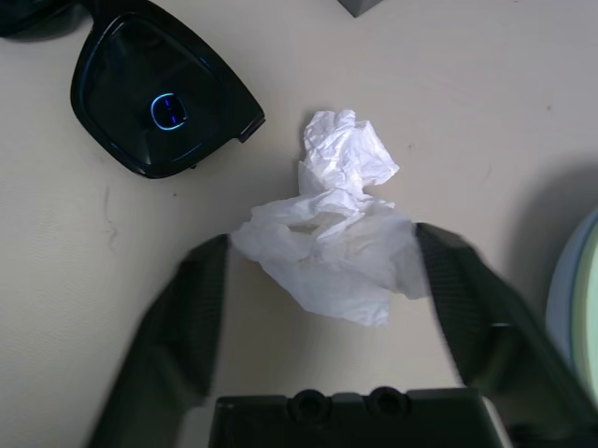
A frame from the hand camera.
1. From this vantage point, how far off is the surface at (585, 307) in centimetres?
13.0 centimetres
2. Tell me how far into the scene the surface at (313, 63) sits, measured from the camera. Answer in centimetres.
17.5 centimetres
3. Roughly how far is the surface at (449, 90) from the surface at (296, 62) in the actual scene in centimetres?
8.3 centimetres
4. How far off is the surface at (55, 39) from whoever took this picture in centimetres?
14.7 centimetres
